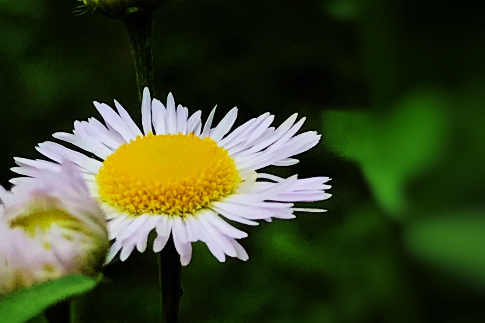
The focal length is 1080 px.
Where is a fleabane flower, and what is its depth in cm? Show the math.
Position in the image: (183, 175)
Edge pixels: (14, 168), (328, 185)
Size in the image = √((328 - 14)² + (185 - 168)²) = 314 px
Physical size ≈ 2.1 cm
Depth = focal length · physical size / size in the image = 1080 · 2.1 / 314 = 7.2 cm
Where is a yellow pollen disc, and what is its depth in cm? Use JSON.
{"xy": [166, 175], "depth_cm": 7.2}
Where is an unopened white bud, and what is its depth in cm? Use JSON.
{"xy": [38, 232], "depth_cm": 5.6}
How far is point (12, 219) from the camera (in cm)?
5.7
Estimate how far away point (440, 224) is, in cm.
3.5
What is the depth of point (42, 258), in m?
0.06
